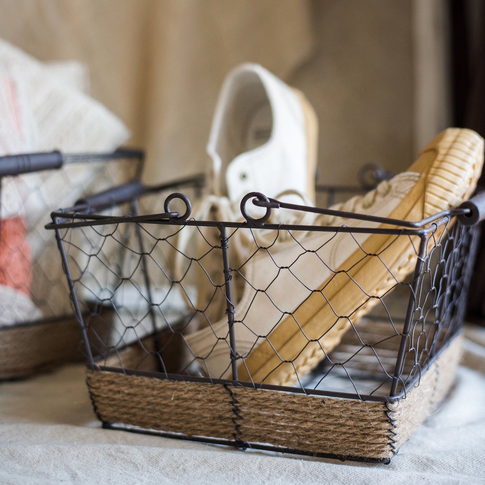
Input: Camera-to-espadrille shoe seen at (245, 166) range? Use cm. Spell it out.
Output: Fifty-eight centimetres.
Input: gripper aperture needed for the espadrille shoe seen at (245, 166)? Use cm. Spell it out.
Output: Ten centimetres.
